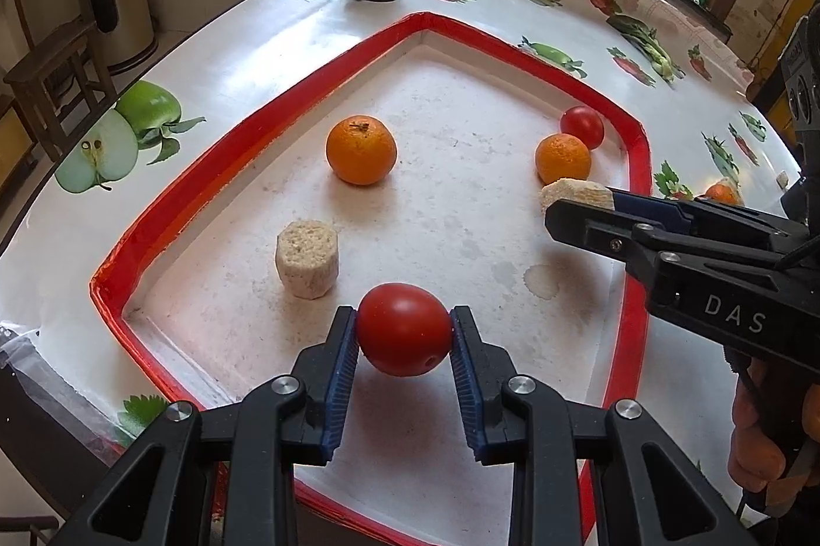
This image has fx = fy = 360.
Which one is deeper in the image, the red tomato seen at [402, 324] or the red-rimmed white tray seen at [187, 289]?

The red-rimmed white tray is the more distant one.

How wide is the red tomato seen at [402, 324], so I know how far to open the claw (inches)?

Roughly 1.2 in.

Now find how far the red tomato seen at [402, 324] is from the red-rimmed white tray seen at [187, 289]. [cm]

Somewhere around 9.9 cm.

